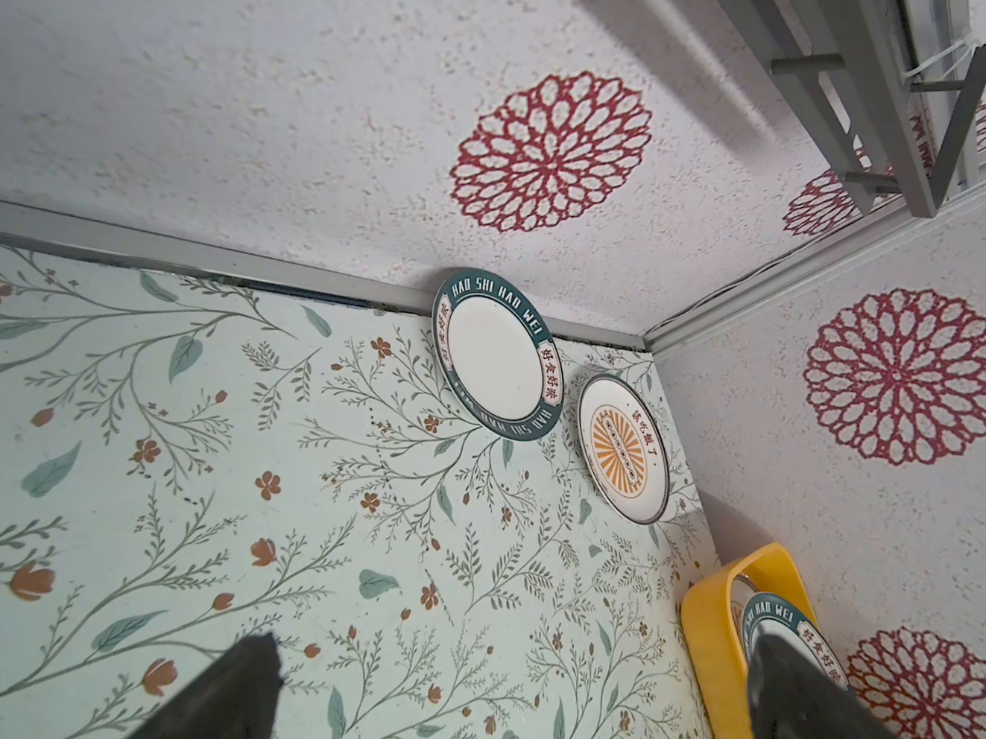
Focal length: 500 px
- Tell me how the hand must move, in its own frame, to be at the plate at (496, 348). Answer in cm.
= left: 1.0, down: 12.6, forward: 43.0
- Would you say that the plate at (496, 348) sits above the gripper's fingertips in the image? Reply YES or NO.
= YES
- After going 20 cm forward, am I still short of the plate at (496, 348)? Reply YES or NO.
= YES
